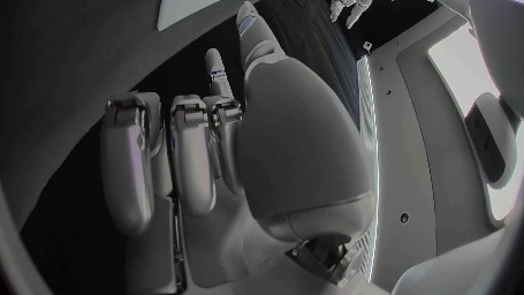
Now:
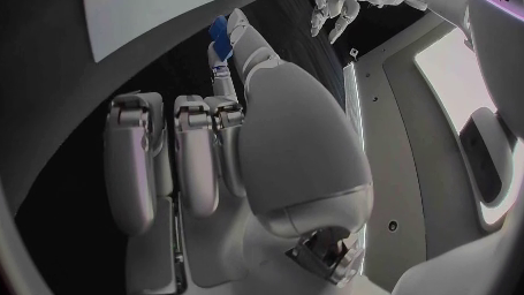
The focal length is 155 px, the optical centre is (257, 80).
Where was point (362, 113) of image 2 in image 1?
[375, 107]
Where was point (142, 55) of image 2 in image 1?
[185, 34]
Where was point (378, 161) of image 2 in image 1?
[390, 154]
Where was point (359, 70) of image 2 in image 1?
[373, 64]
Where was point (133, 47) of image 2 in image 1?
[181, 24]
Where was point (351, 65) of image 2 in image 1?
[365, 58]
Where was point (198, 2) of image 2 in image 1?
out of view
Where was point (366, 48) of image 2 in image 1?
[380, 42]
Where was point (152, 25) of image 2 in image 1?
[202, 5]
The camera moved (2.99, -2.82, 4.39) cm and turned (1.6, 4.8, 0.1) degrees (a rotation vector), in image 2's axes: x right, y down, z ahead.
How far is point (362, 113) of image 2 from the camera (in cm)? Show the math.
Same point in image 1: (375, 107)
Lens distortion: too large to triangulate
Depth by eye ~ 181.0 cm
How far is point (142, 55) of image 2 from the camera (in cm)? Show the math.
Same point in image 1: (185, 34)
Lens distortion: too large to triangulate
Depth by eye ~ 20.1 cm
